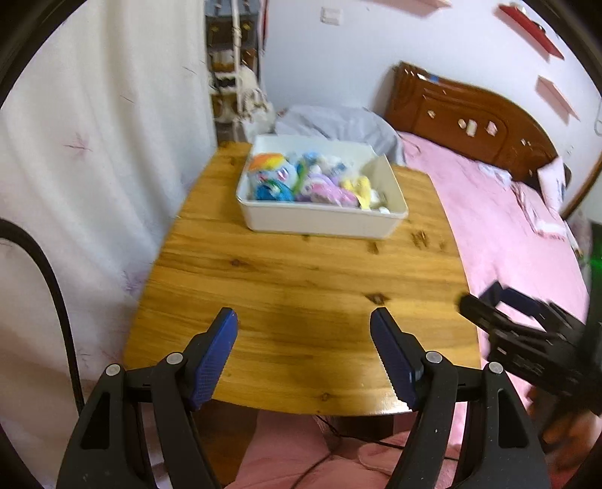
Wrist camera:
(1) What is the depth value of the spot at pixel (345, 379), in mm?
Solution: 304 mm.
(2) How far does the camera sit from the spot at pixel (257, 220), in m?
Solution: 0.407 m.
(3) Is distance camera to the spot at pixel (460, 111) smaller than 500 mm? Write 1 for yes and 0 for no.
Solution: 0
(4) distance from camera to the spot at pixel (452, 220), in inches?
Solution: 27.0 in.
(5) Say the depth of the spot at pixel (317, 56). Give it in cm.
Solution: 80.1 cm.
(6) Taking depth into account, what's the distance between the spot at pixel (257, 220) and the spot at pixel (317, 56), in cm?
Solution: 96.2 cm.
